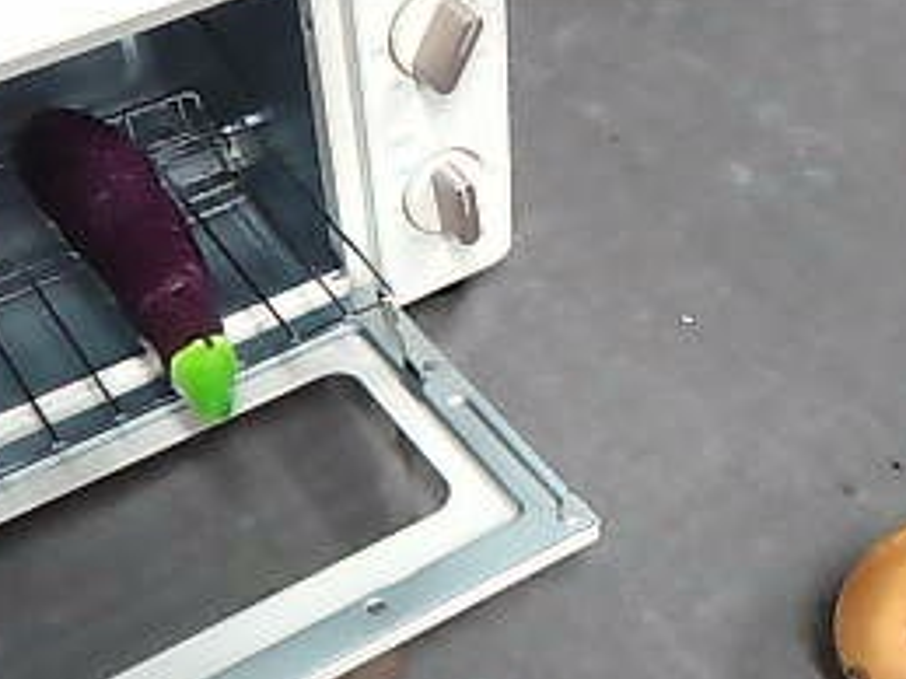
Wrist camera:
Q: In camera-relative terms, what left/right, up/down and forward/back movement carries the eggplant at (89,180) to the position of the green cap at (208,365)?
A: right by 5.0 centimeters, down by 7.0 centimeters, back by 3.9 centimeters
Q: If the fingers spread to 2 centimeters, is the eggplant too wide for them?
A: yep
